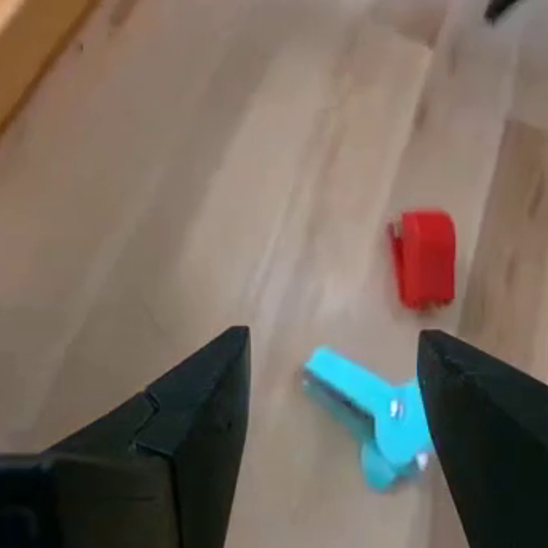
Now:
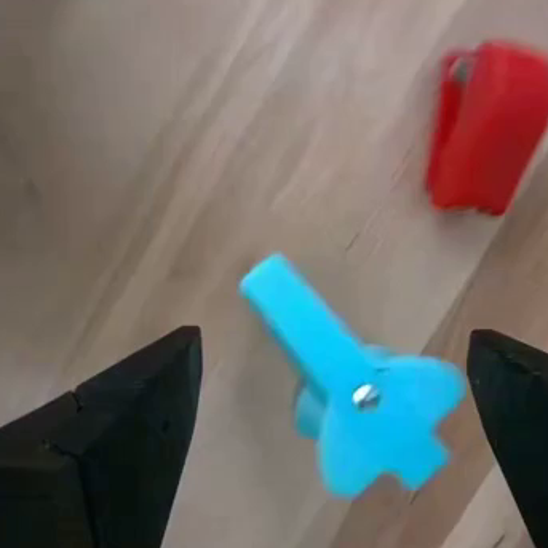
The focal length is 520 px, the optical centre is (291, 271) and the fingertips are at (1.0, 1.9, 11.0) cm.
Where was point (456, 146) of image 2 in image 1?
[409, 268]
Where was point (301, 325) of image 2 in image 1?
[346, 375]
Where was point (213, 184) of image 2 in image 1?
[275, 321]
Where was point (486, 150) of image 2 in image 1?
[425, 265]
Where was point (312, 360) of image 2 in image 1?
[358, 392]
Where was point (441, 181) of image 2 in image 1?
[408, 289]
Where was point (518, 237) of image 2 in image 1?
[475, 318]
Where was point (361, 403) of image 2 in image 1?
[396, 414]
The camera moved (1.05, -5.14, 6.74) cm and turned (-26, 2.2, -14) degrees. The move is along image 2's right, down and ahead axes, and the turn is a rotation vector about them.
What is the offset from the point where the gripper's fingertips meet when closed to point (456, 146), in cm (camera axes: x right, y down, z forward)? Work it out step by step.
In image 1: (409, 268)
Lens distortion: small
Without the rotation = (409, 268) rotated by (26, -2.2, 14) degrees = (427, 48)
Shift in y = 48 - 146 = -98 px
Pixels from centre = 48 - 271 = -223 px
Depth = (focal length · move down - pixels from centre · move ahead) / shift = (520 · (-5.14) - (-223) · 6.74) / (-98) = (-2672.8 - (-1503.02)) / (-98) = -1169.78 / (-98) = 11.9 cm
Right of the camera = (x - centre x) · depth / focal length = (456 - 291) · 11.9 / 520 = 3.8 cm
Down from the camera = (y - centre y) · depth / focal length = (146 - 271) · 11.9 / 520 = -2.9 cm
From the fingertips = (right, down, depth) - fingertips = (3.8, -2.9, 11.9) - (1.0, 1.9, 11.0) = (2.8, -4.8, 0.9) cm
If I closed now, would that point be between the fingertips? no
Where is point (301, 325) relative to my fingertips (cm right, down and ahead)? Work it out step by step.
In image 1: (346, 375)
Lens distortion: small
Without the rotation = (346, 375) rotated by (26, -2.2, 14) degrees = (328, 145)
Shift in y = 145 - 325 = -180 px
Pixels from centre = 145 - 271 = -126 px
Depth = (focal length · move down - pixels from centre · move ahead) / shift = (520 · (-5.14) - (-126) · 6.74) / (-180) = (-2672.8 - (-849.24)) / (-180) = -1823.56 / (-180) = 10.1 cm
Right of the camera = (x - centre x) · depth / focal length = (301 - 291) · 10.1 / 520 = 0.2 cm
Down from the camera = (y - centre y) · depth / focal length = (325 - 271) · 10.1 / 520 = 1.0 cm
From the fingertips = (right, down, depth) - fingertips = (0.2, 1.0, 10.1) - (1.0, 1.9, 11.0) = (-0.8, -0.9, -0.9) cm
If I closed now, would that point be between the fingertips? maybe
